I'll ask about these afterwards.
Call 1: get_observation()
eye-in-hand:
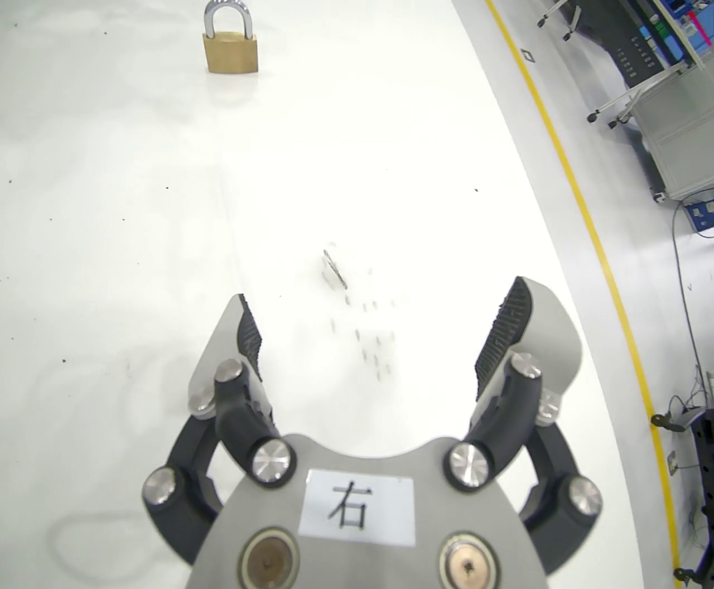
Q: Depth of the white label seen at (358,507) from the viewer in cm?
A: 5.0 cm.
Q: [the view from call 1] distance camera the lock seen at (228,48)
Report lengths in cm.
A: 22.1 cm.
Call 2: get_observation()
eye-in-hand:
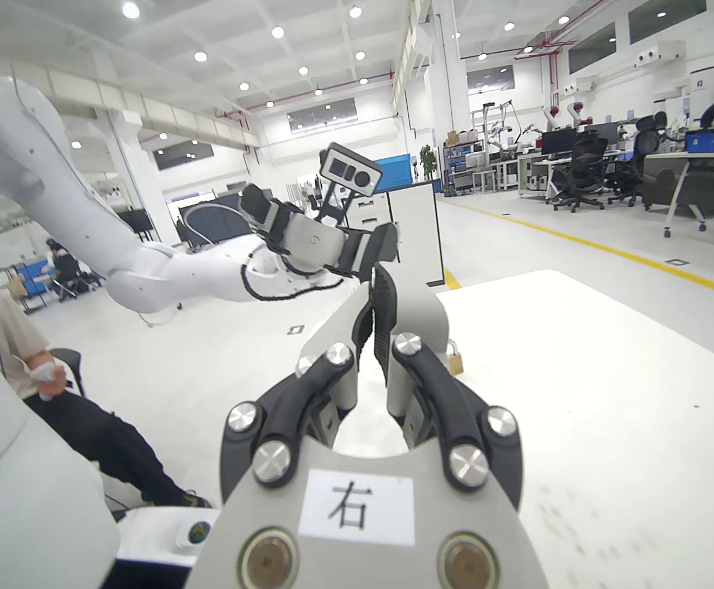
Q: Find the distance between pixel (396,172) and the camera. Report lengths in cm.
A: 204.2 cm.
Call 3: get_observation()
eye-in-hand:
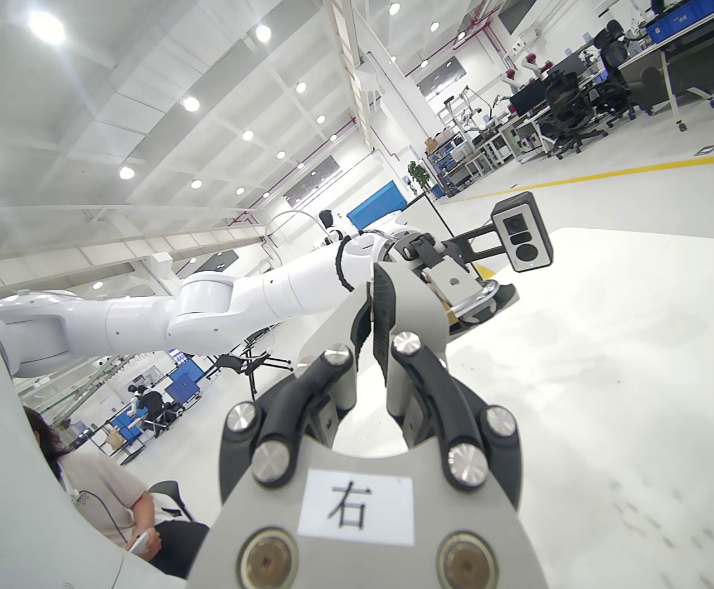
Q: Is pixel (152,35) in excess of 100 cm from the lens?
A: Yep.
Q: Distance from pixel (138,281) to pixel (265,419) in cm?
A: 669.6 cm.
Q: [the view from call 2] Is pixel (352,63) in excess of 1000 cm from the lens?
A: Nope.
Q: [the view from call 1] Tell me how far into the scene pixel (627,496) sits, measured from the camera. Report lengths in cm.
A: 27.4 cm.
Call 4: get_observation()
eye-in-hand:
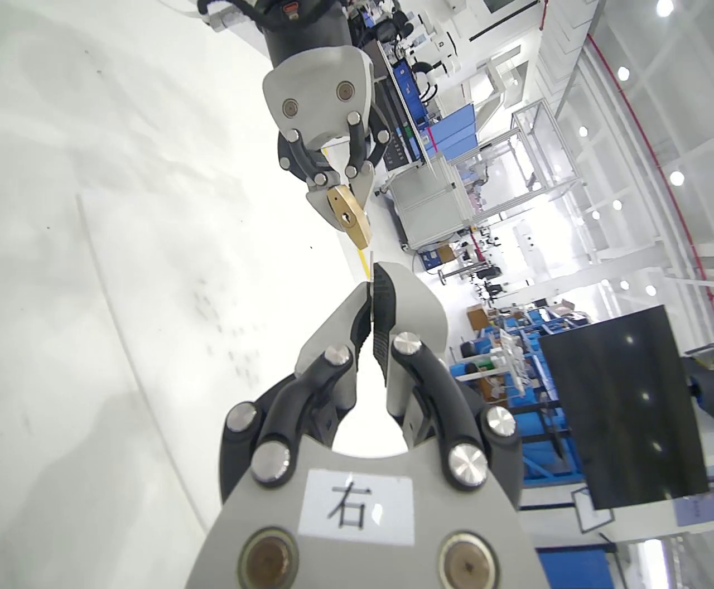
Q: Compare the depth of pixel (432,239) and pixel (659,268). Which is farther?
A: Pixel (659,268).
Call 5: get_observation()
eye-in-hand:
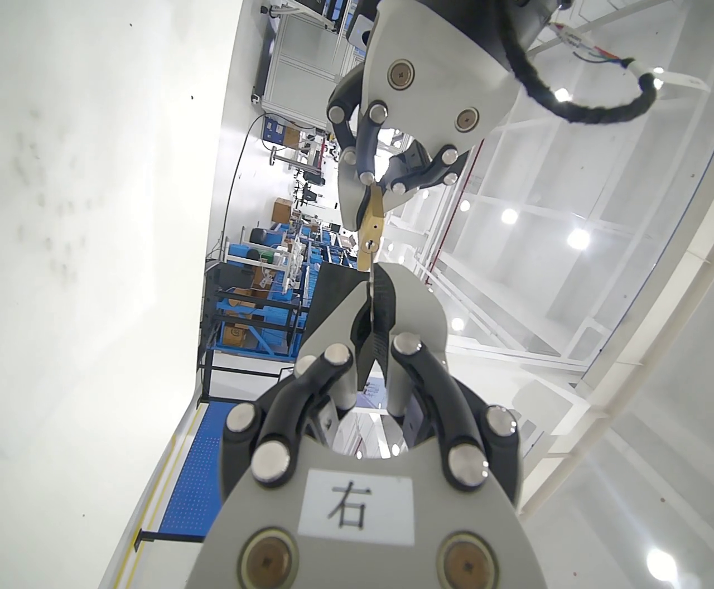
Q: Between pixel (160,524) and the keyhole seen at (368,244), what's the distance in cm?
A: 366.9 cm.
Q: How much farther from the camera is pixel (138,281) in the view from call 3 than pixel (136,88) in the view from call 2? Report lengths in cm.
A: 84.9 cm.
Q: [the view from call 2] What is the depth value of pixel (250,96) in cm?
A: 559.4 cm.
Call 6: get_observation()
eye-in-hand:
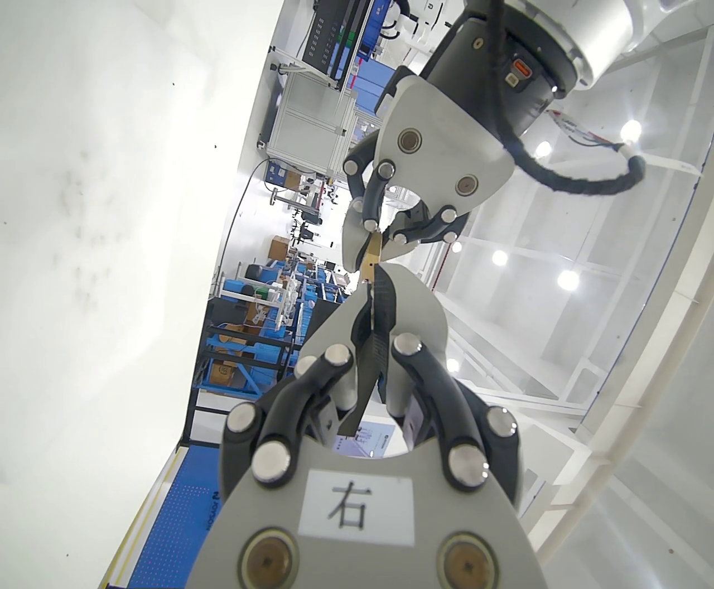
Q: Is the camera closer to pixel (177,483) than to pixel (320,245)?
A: Yep.
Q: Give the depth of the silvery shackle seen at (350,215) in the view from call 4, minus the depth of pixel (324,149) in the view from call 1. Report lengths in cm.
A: -7.5 cm.
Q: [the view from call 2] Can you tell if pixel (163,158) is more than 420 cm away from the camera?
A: Yep.
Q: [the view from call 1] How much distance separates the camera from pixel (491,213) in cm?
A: 30.4 cm.
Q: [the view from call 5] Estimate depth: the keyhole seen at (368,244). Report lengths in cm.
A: 16.1 cm.
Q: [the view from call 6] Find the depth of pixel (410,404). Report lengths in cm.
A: 8.2 cm.
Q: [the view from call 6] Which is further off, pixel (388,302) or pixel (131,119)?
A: Pixel (131,119).
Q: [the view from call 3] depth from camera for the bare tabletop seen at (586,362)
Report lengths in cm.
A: 29.5 cm.
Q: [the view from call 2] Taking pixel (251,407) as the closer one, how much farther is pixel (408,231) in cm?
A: 208.3 cm.
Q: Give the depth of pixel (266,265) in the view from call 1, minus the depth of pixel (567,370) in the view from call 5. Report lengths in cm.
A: -296.5 cm.
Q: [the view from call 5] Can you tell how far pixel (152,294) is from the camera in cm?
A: 30.8 cm.
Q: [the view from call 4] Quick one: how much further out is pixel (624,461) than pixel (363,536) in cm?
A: 157.1 cm.
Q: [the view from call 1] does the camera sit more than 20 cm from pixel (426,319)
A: Yep.
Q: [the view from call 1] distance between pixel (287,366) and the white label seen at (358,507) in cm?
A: 15.9 cm.
